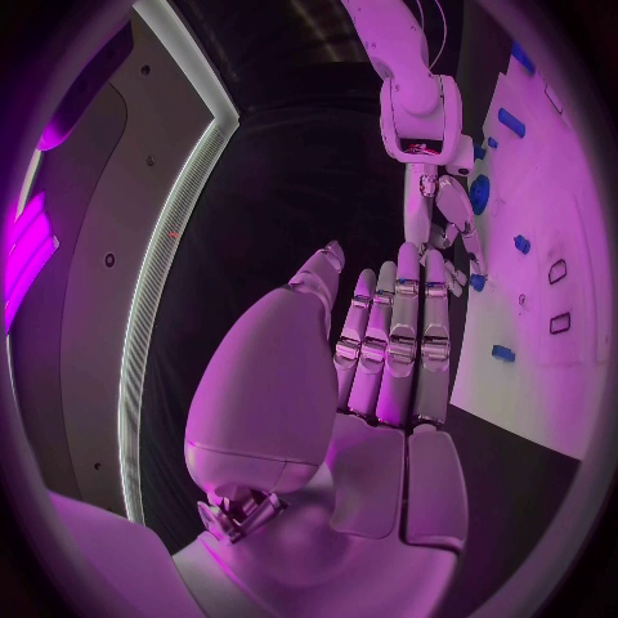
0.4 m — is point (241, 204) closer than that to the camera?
No
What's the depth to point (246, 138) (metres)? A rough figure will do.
1.00
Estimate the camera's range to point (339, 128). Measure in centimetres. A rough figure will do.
75
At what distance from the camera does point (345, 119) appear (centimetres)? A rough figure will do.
75
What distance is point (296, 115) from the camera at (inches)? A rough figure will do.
34
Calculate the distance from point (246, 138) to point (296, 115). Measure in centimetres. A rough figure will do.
40
